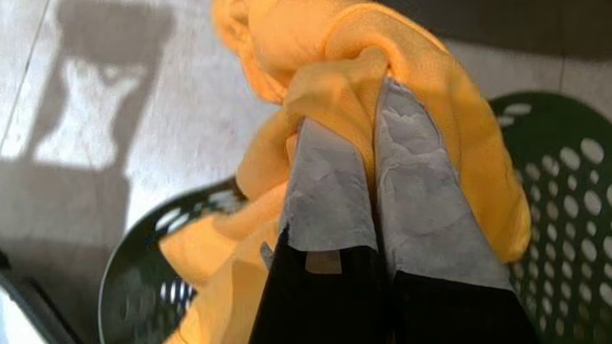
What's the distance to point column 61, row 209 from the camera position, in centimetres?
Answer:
66.8 cm
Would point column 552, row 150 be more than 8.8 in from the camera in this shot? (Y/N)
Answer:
Y
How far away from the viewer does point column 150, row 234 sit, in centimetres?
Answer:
38.3 cm
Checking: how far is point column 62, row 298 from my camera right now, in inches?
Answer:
25.8 in
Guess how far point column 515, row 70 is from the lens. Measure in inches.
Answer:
28.4 in
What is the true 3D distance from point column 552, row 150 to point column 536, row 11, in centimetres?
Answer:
20.0 cm
